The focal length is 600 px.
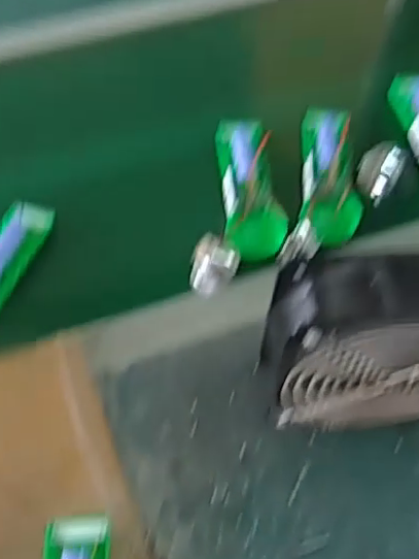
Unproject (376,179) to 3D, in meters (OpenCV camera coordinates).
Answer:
(0.158, -0.093, 0.588)

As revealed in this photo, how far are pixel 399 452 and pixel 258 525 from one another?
0.398 feet

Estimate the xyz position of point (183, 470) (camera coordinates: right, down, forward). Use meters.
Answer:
(-0.019, 0.140, 0.433)

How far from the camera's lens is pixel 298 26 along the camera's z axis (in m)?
1.18

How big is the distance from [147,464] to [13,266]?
20.9 centimetres

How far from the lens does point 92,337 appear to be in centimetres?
49.0

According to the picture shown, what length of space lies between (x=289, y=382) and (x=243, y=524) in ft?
0.35

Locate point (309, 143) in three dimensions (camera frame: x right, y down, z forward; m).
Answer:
(0.098, -0.133, 0.615)

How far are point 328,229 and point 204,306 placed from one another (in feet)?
0.46

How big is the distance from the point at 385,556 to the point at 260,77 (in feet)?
3.42

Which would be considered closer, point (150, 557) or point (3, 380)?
point (150, 557)

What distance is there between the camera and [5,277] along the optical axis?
20.08 inches

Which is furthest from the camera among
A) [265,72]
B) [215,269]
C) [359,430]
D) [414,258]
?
[265,72]

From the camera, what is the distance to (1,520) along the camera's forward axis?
1.325 feet

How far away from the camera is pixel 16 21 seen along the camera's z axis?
2.818ft

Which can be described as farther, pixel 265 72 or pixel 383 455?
pixel 265 72

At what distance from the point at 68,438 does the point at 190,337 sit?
129mm

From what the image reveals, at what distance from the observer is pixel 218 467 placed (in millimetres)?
436

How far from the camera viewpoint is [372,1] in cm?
106.8

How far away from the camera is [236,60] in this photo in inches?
50.29

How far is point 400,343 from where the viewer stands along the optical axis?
0.38 metres

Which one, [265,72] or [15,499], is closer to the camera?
[15,499]

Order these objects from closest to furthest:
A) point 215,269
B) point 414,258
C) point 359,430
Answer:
point 414,258 → point 359,430 → point 215,269
